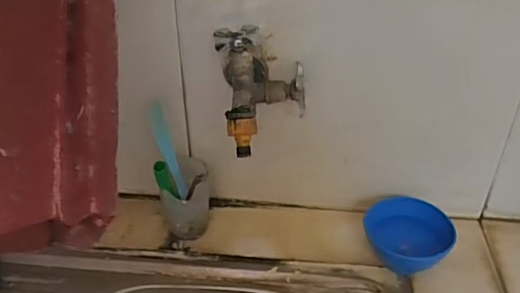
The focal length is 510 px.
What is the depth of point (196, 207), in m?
0.641
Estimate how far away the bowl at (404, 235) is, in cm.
62.4
